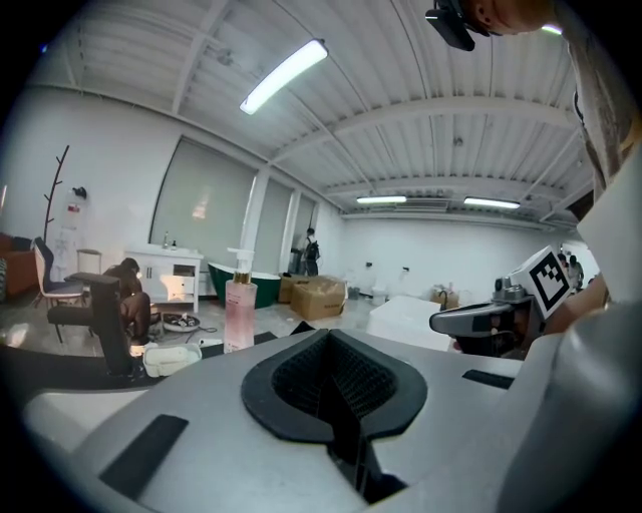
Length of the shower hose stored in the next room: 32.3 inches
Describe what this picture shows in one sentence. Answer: A wide-angle view from a gripper shows a bright white room with a ribbed ceiling and strip lights, a pump bottle and a pale dish-like object just ahead, and people, furniture and cardboard boxes further back.
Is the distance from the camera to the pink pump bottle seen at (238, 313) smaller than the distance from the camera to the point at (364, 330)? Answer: yep
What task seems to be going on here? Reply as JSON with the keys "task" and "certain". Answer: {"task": "handling bathroom items, such as a pump bottle, with a gripper", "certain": false}
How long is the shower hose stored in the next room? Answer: 32.3 inches
